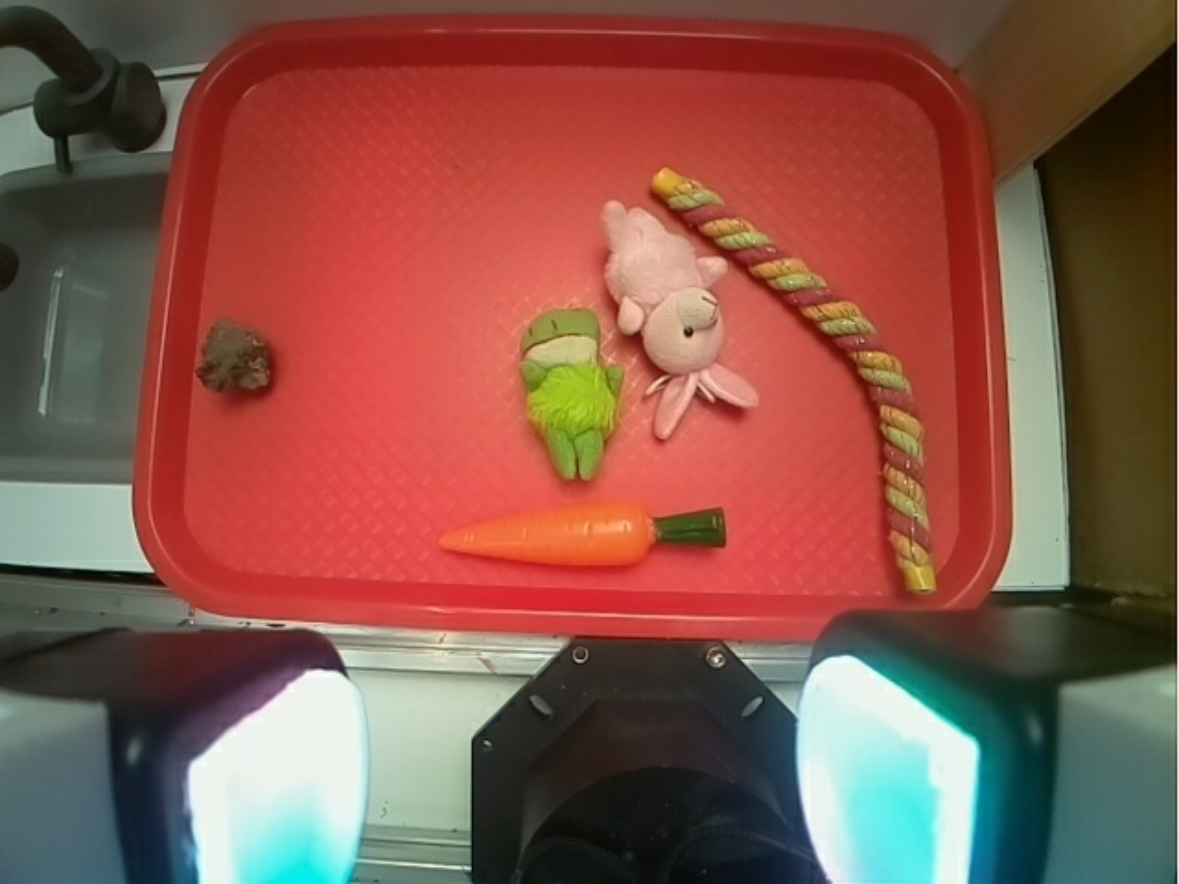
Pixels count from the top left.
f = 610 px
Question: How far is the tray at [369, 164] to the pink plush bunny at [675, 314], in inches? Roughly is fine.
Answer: 7 in

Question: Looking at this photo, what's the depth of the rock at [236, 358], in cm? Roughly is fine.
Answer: 28 cm

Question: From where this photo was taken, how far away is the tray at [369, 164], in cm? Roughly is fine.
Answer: 31 cm

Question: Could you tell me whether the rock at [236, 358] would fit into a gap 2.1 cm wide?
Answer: nope

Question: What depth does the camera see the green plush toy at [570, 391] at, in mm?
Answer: 265 mm

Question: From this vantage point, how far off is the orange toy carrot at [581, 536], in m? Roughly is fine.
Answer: 0.27 m

